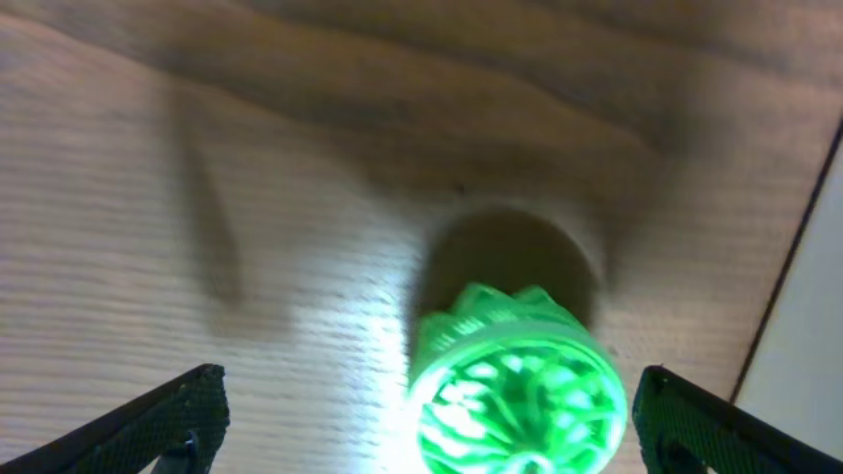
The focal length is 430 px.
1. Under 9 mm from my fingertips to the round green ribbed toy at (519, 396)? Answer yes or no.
No.
